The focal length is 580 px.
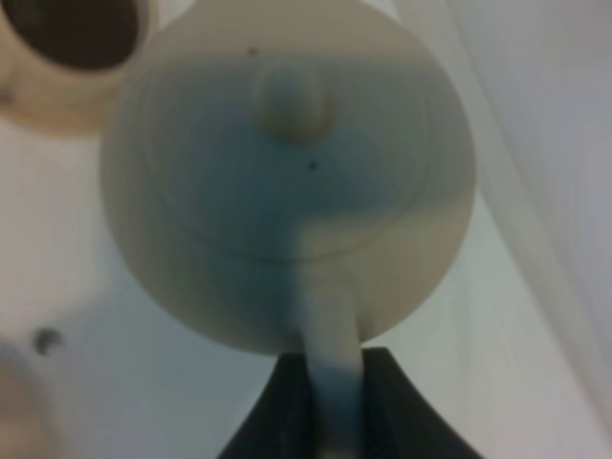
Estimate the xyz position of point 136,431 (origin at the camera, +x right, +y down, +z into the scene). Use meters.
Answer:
(-0.071, 0.084, 0.245)

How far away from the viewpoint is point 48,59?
0.19 m

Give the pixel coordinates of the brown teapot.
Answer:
(288, 182)

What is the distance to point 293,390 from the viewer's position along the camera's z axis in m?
0.10

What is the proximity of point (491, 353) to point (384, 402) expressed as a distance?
28.2 centimetres

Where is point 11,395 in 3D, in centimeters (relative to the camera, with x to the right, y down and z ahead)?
(-10.9, 6.0, 21.6)

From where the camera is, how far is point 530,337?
37.5 centimetres

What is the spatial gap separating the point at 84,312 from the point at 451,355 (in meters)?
0.20

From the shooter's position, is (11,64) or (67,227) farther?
(67,227)

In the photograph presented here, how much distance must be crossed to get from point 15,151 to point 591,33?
282 millimetres

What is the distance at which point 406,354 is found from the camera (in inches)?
12.18

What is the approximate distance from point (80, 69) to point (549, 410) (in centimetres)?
34.2

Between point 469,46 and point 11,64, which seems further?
point 469,46

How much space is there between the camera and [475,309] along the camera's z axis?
34.6cm

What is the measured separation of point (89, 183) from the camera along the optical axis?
9.14 inches

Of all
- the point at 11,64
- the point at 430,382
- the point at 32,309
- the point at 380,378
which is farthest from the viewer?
the point at 430,382

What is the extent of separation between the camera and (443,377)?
327 millimetres

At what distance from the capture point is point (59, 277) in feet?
0.75
